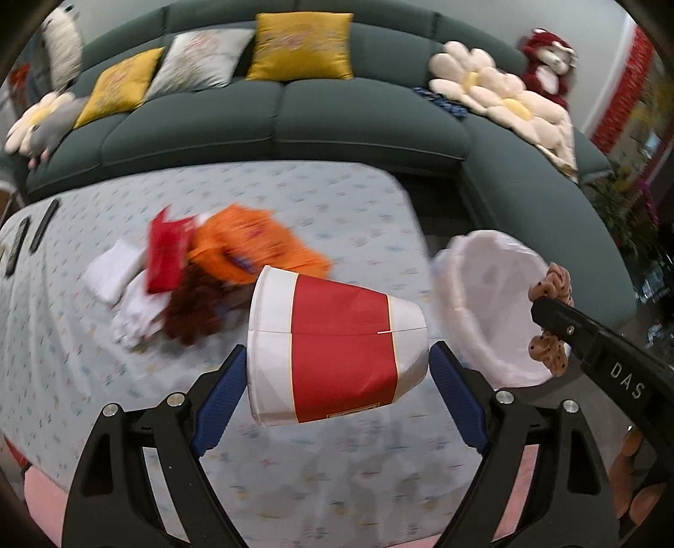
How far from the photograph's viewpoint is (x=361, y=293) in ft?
0.421

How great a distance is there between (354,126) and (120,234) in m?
0.699

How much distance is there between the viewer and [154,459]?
0.166 metres

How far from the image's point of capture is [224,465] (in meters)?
0.183

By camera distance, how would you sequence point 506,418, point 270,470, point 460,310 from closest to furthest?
point 506,418
point 270,470
point 460,310

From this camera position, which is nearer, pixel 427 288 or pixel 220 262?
pixel 220 262

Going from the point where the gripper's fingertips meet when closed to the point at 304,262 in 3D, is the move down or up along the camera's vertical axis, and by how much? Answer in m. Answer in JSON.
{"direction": "up", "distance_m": 0.048}

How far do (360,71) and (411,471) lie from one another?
134.2 cm

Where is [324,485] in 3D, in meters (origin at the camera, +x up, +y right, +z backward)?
(-0.203, -0.013, -0.188)

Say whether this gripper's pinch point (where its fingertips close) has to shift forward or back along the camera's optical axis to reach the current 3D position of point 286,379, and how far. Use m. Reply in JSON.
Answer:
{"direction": "back", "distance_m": 0.027}

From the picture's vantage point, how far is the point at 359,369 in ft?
0.358

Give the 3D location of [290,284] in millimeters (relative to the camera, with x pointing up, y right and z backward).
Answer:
(-5, -23, -126)

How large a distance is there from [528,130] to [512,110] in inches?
6.33

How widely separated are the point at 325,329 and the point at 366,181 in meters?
0.368

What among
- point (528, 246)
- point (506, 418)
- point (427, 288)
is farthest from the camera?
point (528, 246)

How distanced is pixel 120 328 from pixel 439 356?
0.333 m

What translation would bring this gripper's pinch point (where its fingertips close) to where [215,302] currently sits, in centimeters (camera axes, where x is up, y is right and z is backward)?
(0.6, -12.1, -10.6)

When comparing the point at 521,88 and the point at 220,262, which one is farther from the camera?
the point at 521,88

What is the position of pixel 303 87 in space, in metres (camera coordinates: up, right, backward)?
(0.696, -0.127, -0.783)

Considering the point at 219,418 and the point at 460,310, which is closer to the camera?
the point at 219,418

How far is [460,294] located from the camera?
0.290 metres

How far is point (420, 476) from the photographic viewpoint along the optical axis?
19.8 cm

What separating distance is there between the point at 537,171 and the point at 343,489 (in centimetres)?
105.6

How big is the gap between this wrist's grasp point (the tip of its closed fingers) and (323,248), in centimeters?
21.8

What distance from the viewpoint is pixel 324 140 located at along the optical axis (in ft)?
2.396

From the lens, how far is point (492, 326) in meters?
0.471

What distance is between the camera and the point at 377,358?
11.2 cm
